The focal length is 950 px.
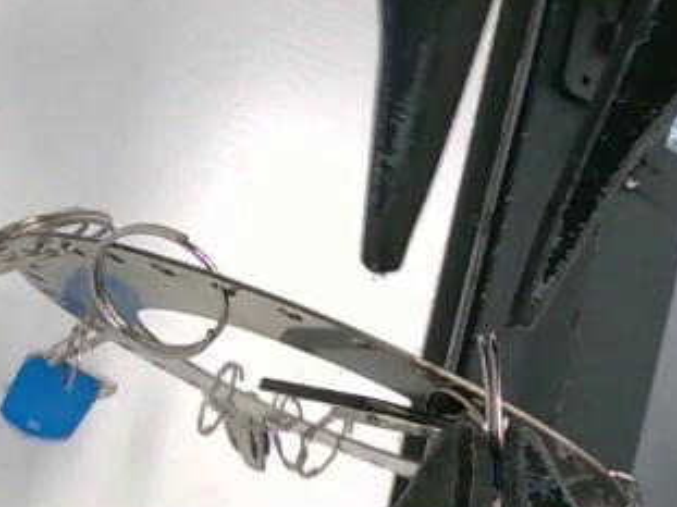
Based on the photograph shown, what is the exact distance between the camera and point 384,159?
0.474 feet

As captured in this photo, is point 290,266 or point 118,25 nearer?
point 118,25

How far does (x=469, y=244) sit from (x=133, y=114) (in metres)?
0.17

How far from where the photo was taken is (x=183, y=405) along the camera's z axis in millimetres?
422

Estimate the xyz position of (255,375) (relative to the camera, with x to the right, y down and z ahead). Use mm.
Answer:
(-35, 55, 430)

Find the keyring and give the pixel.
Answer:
[292, 336]

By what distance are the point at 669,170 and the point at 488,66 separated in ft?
0.44

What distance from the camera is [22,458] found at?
15.59 inches

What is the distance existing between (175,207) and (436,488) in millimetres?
324

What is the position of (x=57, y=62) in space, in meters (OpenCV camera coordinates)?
(-0.108, -0.074, 0.405)

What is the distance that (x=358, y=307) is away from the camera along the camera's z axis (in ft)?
1.50

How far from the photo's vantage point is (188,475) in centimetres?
42.2

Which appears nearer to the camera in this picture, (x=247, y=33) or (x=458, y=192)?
(x=247, y=33)

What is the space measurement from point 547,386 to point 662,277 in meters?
0.10

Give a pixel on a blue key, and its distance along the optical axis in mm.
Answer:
(46, 394), 386 mm

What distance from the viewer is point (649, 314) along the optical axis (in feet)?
1.75

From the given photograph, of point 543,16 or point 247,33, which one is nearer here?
point 247,33

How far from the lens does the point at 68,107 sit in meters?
0.41

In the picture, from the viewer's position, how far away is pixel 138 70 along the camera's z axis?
1.368 ft
